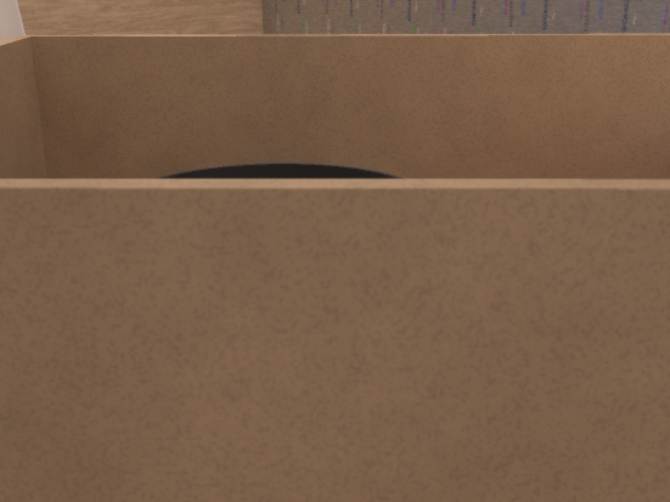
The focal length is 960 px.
lens-to-spot at <304, 80> distance ... 62.4 centimetres.
the spot at <112, 427> camera depth ... 26.8 centimetres.
the spot at <646, 366> range from camera ... 25.6 centimetres.
the spot at <664, 164> depth ... 63.3 centimetres.
sensor-to-spot at <573, 129> distance ... 62.8 centimetres.
the spot at <46, 54> depth from viewpoint ... 62.5 centimetres.
depth at the spot at <238, 319> ... 25.6 centimetres.
